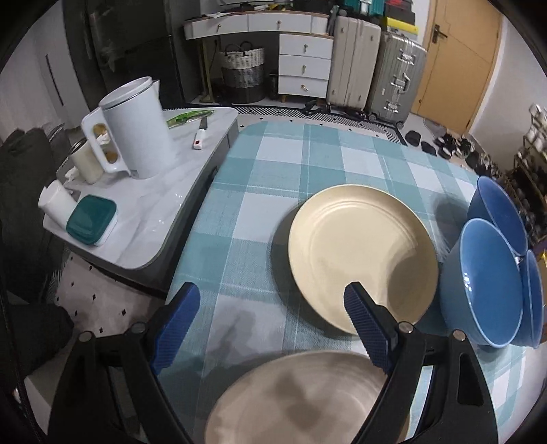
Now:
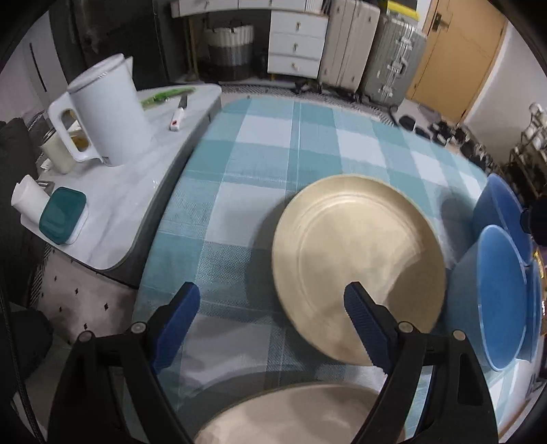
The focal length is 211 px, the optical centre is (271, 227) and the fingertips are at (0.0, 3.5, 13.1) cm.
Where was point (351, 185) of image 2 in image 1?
[352, 193]
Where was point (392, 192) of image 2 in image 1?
[388, 198]
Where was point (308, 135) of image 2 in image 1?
[316, 153]
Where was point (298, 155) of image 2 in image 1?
[308, 170]
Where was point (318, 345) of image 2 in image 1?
[330, 320]
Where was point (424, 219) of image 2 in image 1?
[418, 220]
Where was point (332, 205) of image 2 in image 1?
[336, 209]
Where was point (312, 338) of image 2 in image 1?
[325, 314]
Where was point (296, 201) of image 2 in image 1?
[306, 206]
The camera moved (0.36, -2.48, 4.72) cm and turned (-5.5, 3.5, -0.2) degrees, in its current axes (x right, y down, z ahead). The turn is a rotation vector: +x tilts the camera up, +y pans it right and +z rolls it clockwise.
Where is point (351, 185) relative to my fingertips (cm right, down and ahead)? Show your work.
In image 1: (352, 193)
Lens distortion: too large to triangulate
Depth by eye ≈ 22.2 cm
Right of the camera ≈ 9.0 cm
Down from the camera ≈ -4.7 cm
From the fingertips = (right, down, depth) − fingertips = (9.0, -4.7, 22.2) − (0.0, 3.5, 13.1) = (9.0, -8.2, 9.1) cm
Between the fingers? no
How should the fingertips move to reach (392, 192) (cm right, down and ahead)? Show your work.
In image 1: (388, 198)
Lens distortion: noticeable, but triangulation still works here
Corrected for the turn = (388, 198) rotated by (5.5, -3.5, 0.2) degrees = (374, 179)
Disparity in x = 374 − 392 = -18 px
Pixels from centre = 374 − 271 = 103 px
Depth = (focal length × move right − pixels from centre × move ahead) / disparity = (211 × 0.36 − 103 × 4.72) / (-18) = (75.96 − 486.16) / (-18) = -410.2 / (-18) = 22.8 cm
Right of the camera ≈ 15.0 cm
Down from the camera ≈ -4.3 cm
From the fingertips = (right, down, depth) − fingertips = (15.0, -4.3, 22.8) − (0.0, 3.5, 13.1) = (15.0, -7.8, 9.7) cm
Between the fingers? no
